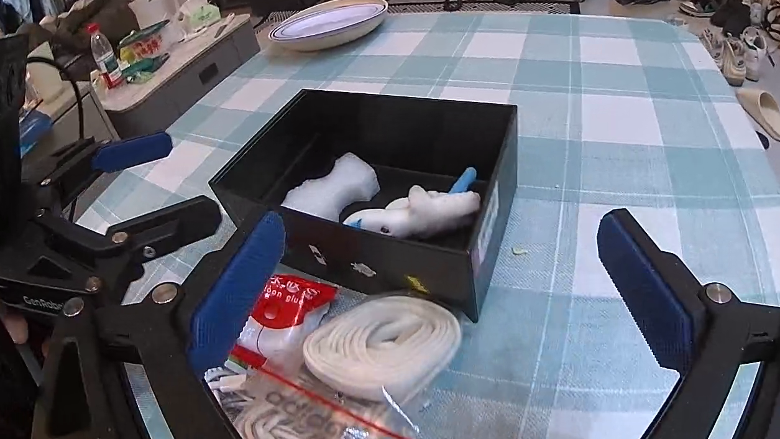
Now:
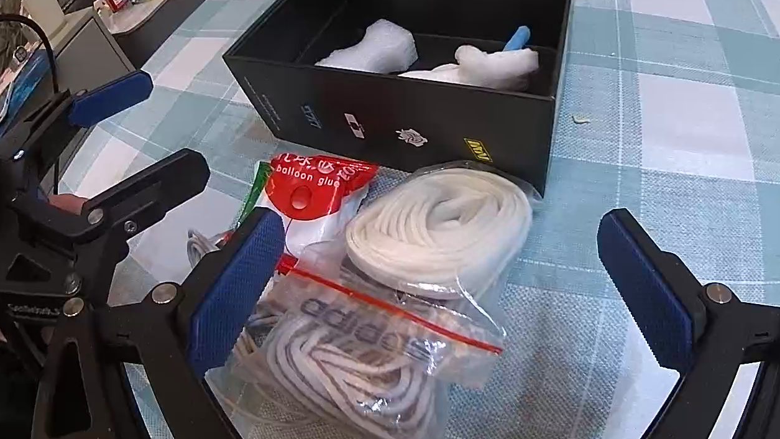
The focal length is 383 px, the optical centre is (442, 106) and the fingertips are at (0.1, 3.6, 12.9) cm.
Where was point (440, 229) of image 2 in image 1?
[378, 348]
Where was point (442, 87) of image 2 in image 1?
[385, 239]
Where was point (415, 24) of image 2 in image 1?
[379, 157]
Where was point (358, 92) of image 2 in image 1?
[320, 232]
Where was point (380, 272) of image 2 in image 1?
[328, 378]
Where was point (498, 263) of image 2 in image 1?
[424, 377]
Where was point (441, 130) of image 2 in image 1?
[387, 267]
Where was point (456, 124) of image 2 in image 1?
[398, 265]
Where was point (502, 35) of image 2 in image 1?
[455, 171]
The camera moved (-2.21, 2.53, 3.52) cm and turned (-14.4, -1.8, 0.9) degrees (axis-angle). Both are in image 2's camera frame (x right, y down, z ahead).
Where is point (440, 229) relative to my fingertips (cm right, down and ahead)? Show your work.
Match in image 1: (378, 348)
Lens distortion: too large to triangulate
Depth: about 13.3 cm
Right of the camera = (x - centre x) * depth / focal length = (440 - 442) * 13.3 / 383 = -0.1 cm
Down from the camera = (y - centre y) * depth / focal length = (229 - 106) * 13.3 / 383 = 4.3 cm
Offset = (right, down, depth) - fingertips = (-0.1, 4.3, 13.3) - (0.1, 3.6, 12.9) = (-0.2, 0.7, 0.4) cm
Between the fingers? yes
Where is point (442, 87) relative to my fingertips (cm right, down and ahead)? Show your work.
Match in image 1: (385, 239)
Lens distortion: too large to triangulate
Depth: about 14.7 cm
Right of the camera = (x - centre x) * depth / focal length = (442 - 442) * 14.7 / 383 = 0.0 cm
Down from the camera = (y - centre y) * depth / focal length = (87 - 106) * 14.7 / 383 = -0.7 cm
Offset = (right, down, depth) - fingertips = (0.0, -0.7, 14.7) - (0.1, 3.6, 12.9) = (-0.1, -4.3, 1.8) cm
Between the fingers? no
